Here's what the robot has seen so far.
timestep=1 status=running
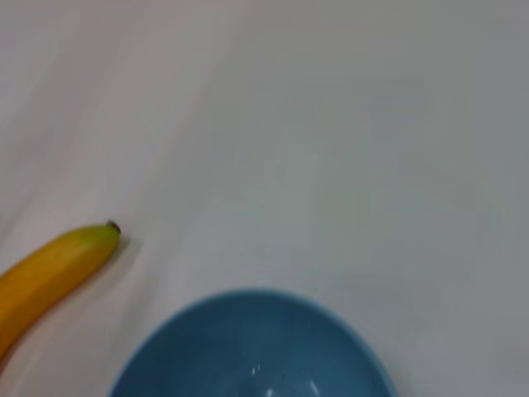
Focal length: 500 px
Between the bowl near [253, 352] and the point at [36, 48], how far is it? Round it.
Close to 18 in.
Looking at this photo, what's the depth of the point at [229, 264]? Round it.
Looks like 13 in.
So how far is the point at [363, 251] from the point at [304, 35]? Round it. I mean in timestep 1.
My estimate is 8 in.
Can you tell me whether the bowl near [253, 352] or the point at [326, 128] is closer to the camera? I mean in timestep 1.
the bowl near [253, 352]
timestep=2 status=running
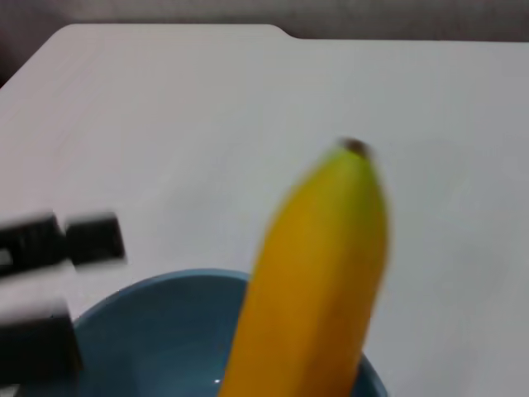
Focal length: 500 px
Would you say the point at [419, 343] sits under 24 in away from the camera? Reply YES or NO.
YES
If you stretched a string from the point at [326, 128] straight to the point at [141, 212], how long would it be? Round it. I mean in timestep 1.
Around 6 in.
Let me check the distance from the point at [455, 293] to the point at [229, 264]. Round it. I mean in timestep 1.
About 6 in.
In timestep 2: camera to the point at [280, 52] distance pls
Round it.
It's about 20 in away.
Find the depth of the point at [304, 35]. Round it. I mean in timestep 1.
Its depth is about 17 in.
